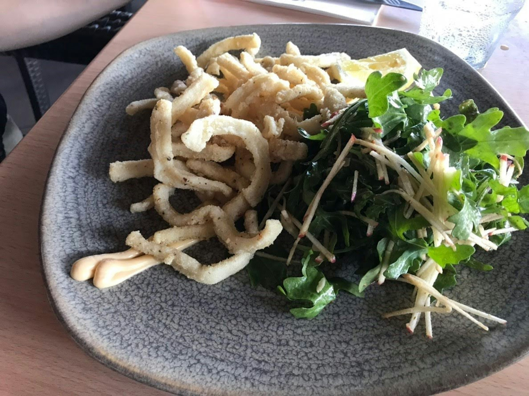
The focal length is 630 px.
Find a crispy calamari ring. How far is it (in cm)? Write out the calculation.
Position in the image: (190, 262)
Opposite edges: (126, 243), (239, 270)
Apparent size = √((239 − 126)² + (270 − 243)²) = 116 px
Actual size ≈ 6.2 cm
Depth = focal length × actual size ÷ apparent size = 630 × 6.2 ÷ 116 = 33.7 cm
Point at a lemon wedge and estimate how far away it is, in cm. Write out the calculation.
Position in the image: (382, 66)
Opposite edges: (343, 70), (418, 63)
Apparent size = √((418 − 343)² + (70 − 63)²) = 75 px
Actual size ≈ 5.3 cm
Depth = focal length × actual size ÷ apparent size = 630 × 5.3 ÷ 75 = 44.5 cm
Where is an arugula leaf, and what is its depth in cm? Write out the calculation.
Position in the image: (309, 289)
Opposite edges: (306, 254), (311, 317)
Apparent size = √((311 − 306)² + (317 − 254)²) = 63 px
Actual size ≈ 3.3 cm
Depth = focal length × actual size ÷ apparent size = 630 × 3.3 ÷ 63 = 33.0 cm
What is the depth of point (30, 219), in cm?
36.6
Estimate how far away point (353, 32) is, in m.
0.487
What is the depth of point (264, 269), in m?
0.341
